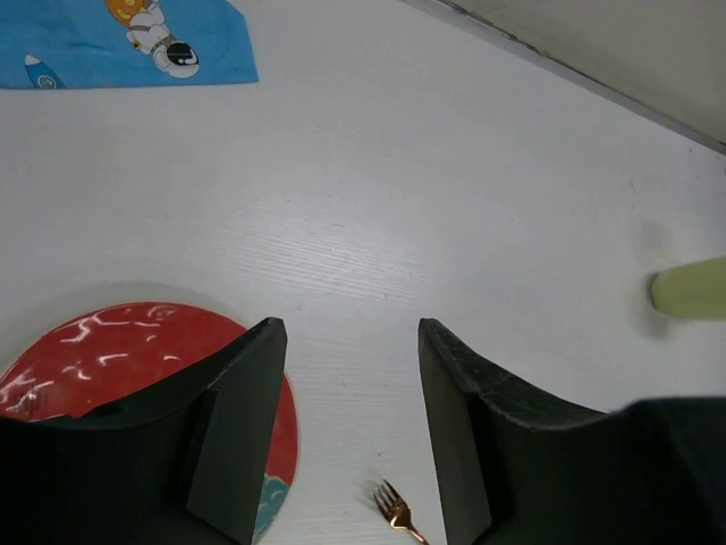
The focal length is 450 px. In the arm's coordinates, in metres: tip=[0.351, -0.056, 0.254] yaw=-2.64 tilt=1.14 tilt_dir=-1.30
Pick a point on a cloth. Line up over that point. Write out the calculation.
Cloth: at (59, 44)
Going straight down, the gripper lands at: (233, 351)
Error right in the image: about -0.141 m
Error up in the image: about 0.226 m
Image right, in the arm's axes = (cos(yaw), sin(yaw)) = (cos(-2.64), sin(-2.64)) = (-0.877, -0.481)
Image up, in the arm's axes = (-sin(yaw), cos(yaw)) = (0.481, -0.877)
Move = error right * image right + error up * image up = -0.141 * (-0.877, -0.481) + 0.226 * (0.481, -0.877) = (0.232, -0.130) m
Goal = tip + move = (0.351, -0.056) + (0.232, -0.130) = (0.583, -0.186) m
Distance to move = sqrt(0.232^2 + (-0.130)^2) = 0.266 m
Lined up before the move (within 0.02 m)? 0.266 >= 0.02, so no
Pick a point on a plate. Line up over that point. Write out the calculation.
Plate: at (109, 352)
Going straight down, the gripper lands at: (233, 351)
Error right in the image: about -0.088 m
Error up in the image: about -0.002 m
Image right, in the arm's axes = (cos(yaw), sin(yaw)) = (cos(-2.64), sin(-2.64)) = (-0.877, -0.481)
Image up, in the arm's axes = (-sin(yaw), cos(yaw)) = (0.481, -0.877)
Move = error right * image right + error up * image up = -0.088 * (-0.877, -0.481) + (-0.002) * (0.481, -0.877) = (0.076, 0.044) m
Goal = tip + move = (0.351, -0.056) + (0.076, 0.044) = (0.427, -0.012) m
Distance to move = sqrt(0.076^2 + 0.044^2) = 0.088 m
Lined up before the move (within 0.02 m)? 0.088 >= 0.02, so no
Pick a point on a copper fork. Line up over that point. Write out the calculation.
Copper fork: at (394, 508)
Going straight down, the gripper lands at: (233, 351)
Error right in the image: about 0.151 m
Error up in the image: about -0.141 m
Image right, in the arm's axes = (cos(yaw), sin(yaw)) = (cos(-2.64), sin(-2.64)) = (-0.877, -0.481)
Image up, in the arm's axes = (-sin(yaw), cos(yaw)) = (0.481, -0.877)
Move = error right * image right + error up * image up = 0.151 * (-0.877, -0.481) + (-0.141) * (0.481, -0.877) = (-0.200, 0.051) m
Goal = tip + move = (0.351, -0.056) + (-0.200, 0.051) = (0.151, -0.005) m
Distance to move = sqrt((-0.200)^2 + 0.051^2) = 0.206 m
Lined up before the move (within 0.02 m)? 0.206 >= 0.02, so no
